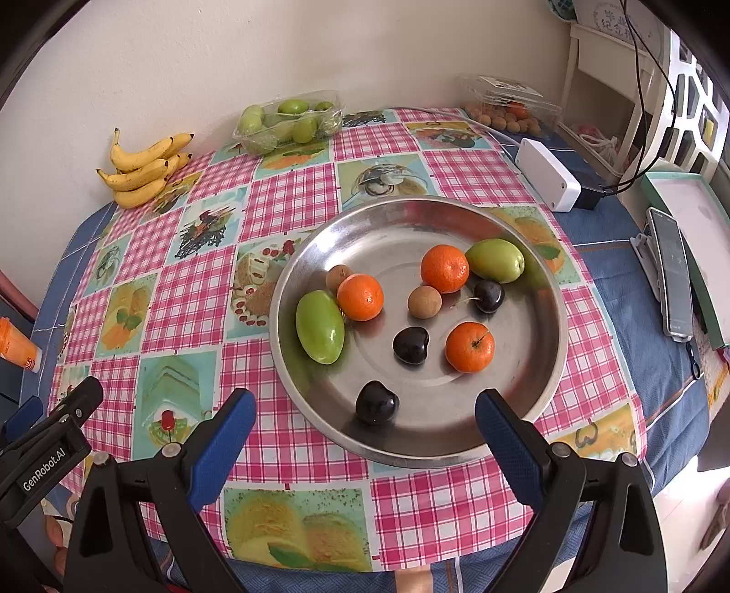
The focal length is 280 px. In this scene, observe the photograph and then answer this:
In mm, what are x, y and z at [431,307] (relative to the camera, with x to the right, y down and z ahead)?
(52, -5, 209)

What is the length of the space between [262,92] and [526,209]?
49.3cm

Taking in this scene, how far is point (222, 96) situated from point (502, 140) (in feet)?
1.68

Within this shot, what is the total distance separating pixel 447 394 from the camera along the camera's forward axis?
19.4 cm

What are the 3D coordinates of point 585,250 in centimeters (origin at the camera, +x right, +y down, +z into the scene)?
(25.4, -7.3, 24.0)

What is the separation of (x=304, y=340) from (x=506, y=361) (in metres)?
0.16

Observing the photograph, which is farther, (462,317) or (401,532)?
(462,317)

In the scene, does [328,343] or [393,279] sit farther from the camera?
[393,279]

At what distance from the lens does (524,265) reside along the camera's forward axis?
0.697 feet

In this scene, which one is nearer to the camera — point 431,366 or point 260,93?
point 431,366

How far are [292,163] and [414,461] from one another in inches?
15.46

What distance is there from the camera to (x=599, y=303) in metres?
0.21

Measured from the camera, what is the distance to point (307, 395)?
17.8 cm

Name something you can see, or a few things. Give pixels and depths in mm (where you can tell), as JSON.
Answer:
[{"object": "white box", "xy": [548, 176], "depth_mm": 258}, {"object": "round metal plate", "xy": [539, 365], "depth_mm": 179}, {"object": "phone", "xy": [671, 278]}]

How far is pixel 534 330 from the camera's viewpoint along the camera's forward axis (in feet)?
0.65

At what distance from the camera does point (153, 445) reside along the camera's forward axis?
189 millimetres

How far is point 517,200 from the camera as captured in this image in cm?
28.2

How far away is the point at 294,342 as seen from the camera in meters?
0.21
